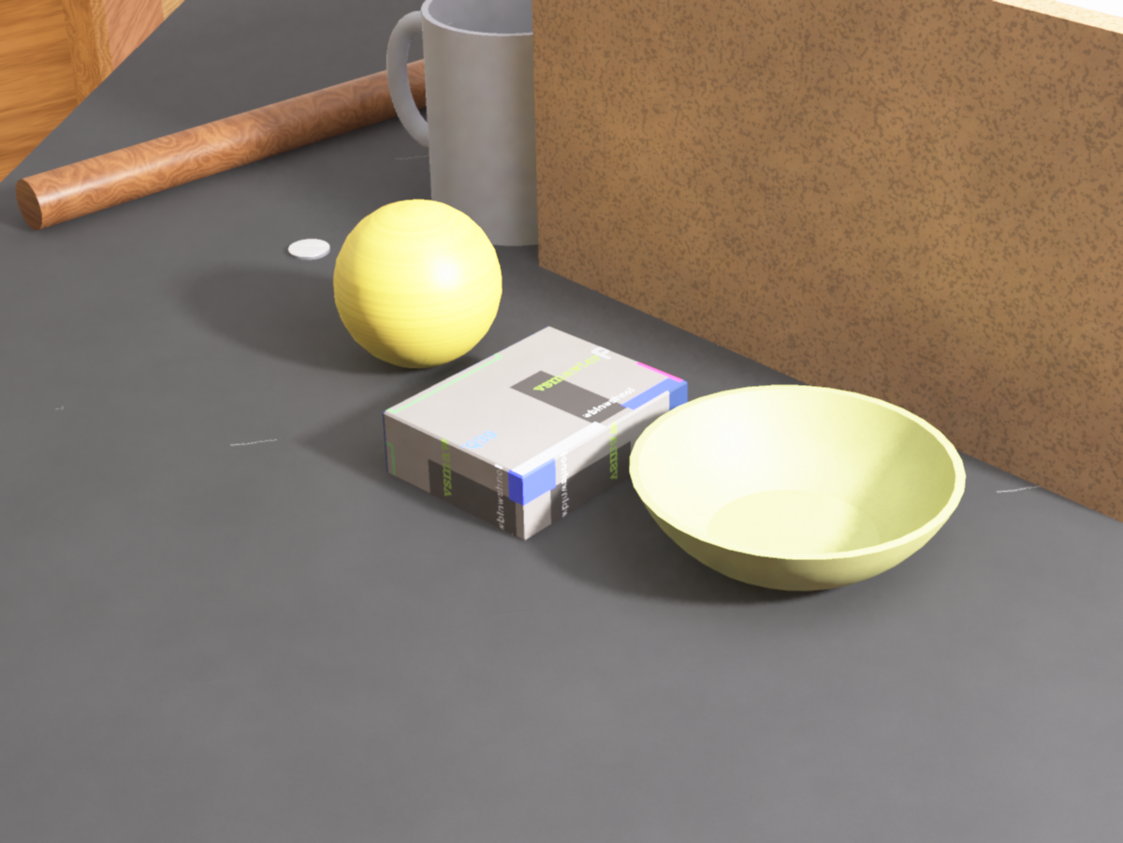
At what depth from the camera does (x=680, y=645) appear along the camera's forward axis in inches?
24.08

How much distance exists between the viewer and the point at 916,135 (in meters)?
0.673

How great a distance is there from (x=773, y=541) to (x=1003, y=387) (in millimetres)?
105

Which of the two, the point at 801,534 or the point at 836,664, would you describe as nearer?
the point at 836,664

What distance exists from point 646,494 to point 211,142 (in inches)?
15.65

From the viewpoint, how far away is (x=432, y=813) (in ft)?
1.790

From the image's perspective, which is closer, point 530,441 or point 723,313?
point 530,441

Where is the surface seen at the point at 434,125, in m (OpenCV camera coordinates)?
(-0.057, -0.134, 0.870)

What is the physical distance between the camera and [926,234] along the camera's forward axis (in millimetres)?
687

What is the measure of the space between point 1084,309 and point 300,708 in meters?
0.291

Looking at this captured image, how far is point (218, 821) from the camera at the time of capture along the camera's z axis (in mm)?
544

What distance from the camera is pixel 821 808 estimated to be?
0.544 metres

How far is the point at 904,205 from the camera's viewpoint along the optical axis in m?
0.689

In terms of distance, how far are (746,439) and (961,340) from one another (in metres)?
0.086

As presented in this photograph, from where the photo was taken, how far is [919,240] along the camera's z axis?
2.263ft

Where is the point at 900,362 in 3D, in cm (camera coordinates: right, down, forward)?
(12.7, -2.2, 71.8)

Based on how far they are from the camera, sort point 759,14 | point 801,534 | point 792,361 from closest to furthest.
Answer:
point 801,534 → point 759,14 → point 792,361

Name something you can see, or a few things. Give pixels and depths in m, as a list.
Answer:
- coin (309,249): 0.871 m
- ball (417,284): 0.733 m
